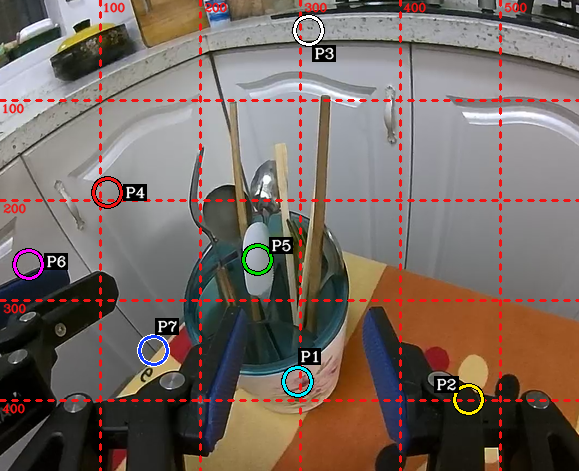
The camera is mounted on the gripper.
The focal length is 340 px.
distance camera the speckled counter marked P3 0.497m
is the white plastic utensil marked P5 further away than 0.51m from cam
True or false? false
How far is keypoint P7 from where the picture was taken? 0.779m
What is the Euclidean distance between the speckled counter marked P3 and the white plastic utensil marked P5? 0.445m
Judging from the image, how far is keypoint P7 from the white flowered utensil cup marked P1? 0.698m
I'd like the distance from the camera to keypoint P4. 0.577m
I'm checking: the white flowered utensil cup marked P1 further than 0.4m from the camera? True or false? false
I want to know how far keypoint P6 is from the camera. 0.465m
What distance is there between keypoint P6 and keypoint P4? 0.209m
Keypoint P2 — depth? 0.067m
